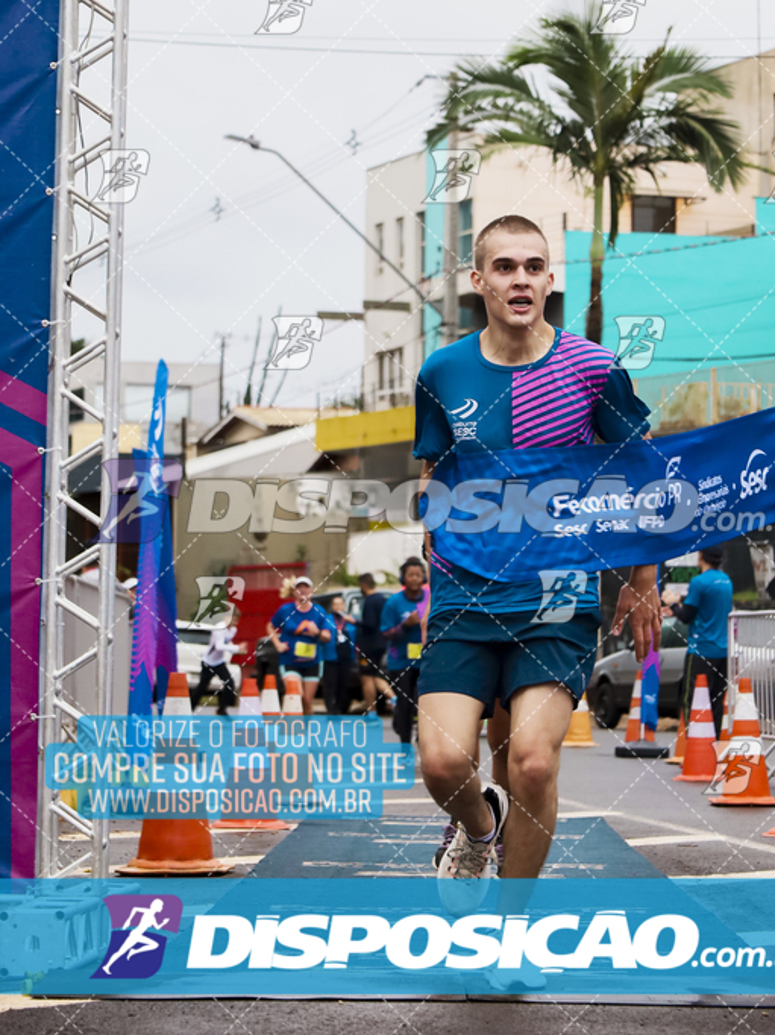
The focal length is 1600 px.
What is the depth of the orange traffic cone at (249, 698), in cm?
1028.1
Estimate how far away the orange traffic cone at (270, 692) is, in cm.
1282.0
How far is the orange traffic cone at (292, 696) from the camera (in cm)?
1226.6
